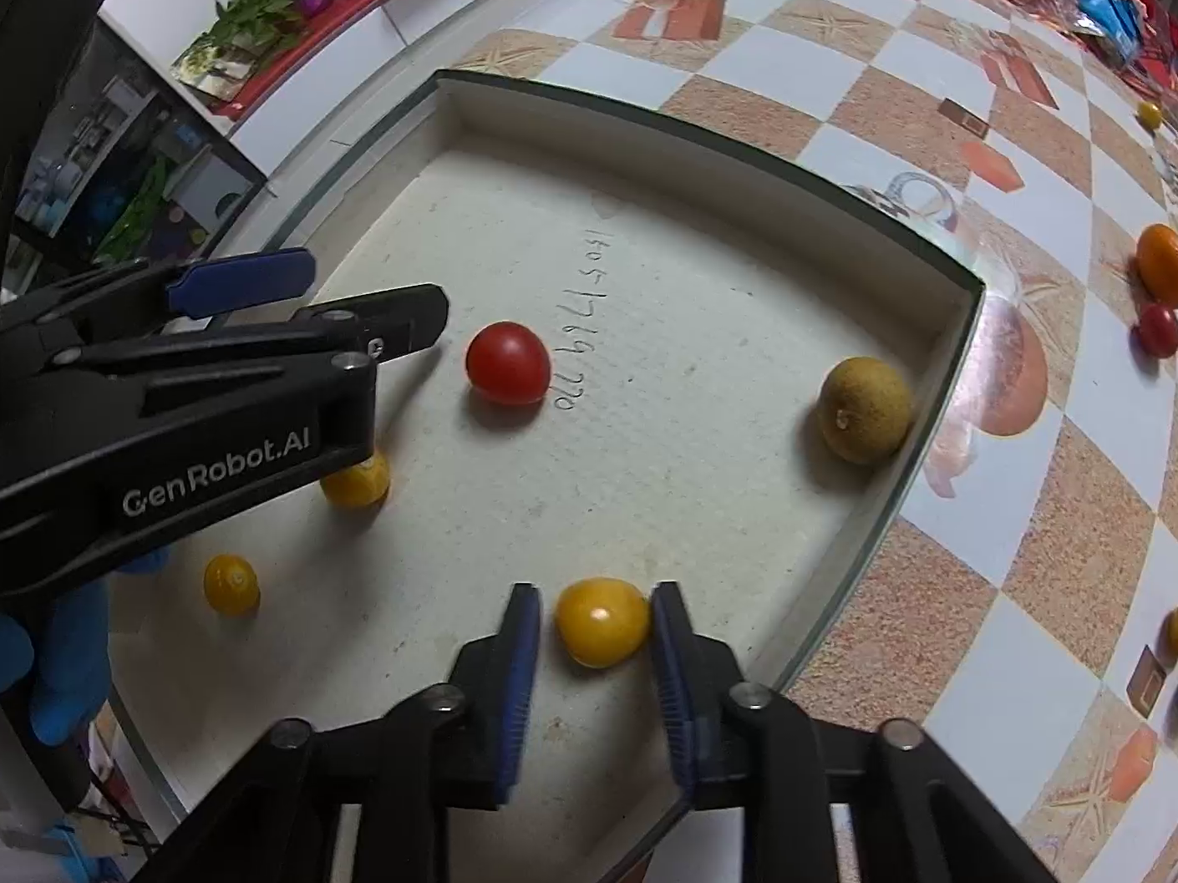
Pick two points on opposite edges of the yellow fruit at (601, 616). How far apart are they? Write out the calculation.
Real span: about 2.3 cm
Edges: (601, 576), (601, 669)
Span in the image = 669 - 576 = 93 px
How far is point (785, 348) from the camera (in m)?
0.137
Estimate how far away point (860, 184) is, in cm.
14.9
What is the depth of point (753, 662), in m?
0.122
